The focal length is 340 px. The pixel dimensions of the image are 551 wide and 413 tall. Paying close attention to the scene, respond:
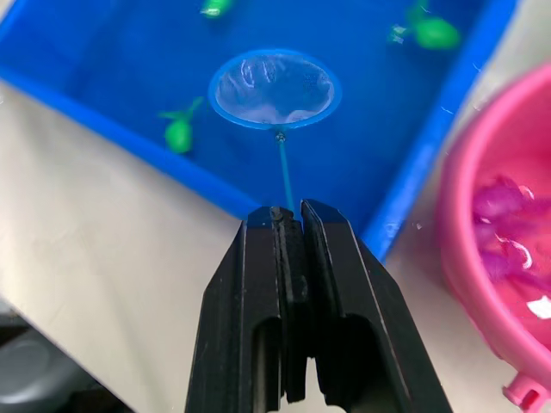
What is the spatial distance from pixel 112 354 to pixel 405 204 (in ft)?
0.709

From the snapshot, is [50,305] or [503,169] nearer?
[503,169]

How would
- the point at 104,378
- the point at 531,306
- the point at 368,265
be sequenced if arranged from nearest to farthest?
1. the point at 368,265
2. the point at 531,306
3. the point at 104,378

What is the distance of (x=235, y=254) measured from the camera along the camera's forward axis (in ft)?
0.222

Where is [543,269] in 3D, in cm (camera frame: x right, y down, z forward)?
(13.4, 3.3, 16.6)

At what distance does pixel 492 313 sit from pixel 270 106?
0.144 meters

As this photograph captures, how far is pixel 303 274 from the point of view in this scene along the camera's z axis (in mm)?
68

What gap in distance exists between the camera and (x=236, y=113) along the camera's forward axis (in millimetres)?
189

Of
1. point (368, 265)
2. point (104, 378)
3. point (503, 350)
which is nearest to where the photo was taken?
point (368, 265)

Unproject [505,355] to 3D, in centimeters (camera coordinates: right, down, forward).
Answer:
(7.8, 5.1, 11.2)

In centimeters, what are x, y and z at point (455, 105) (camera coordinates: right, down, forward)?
(8.0, -4.4, 14.8)

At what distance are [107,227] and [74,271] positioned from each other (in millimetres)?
43

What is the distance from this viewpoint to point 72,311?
0.250 meters

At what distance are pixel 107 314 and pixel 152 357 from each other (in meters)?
0.049

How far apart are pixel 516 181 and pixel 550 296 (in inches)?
2.30

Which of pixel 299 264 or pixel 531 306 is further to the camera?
pixel 531 306

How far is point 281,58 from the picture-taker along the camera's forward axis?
0.195 m

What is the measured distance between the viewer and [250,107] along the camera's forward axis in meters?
0.191

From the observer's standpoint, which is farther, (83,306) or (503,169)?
(83,306)

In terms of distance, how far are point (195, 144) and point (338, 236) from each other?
179 millimetres

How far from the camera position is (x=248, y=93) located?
0.194 m

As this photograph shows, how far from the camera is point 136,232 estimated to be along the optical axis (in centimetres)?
24.8

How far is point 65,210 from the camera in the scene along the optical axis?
10.85 inches
